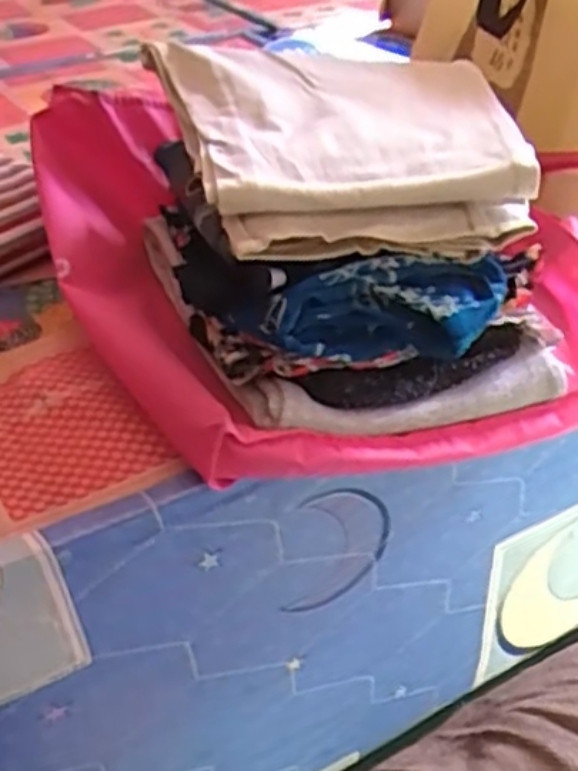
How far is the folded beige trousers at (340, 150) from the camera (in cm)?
62.8
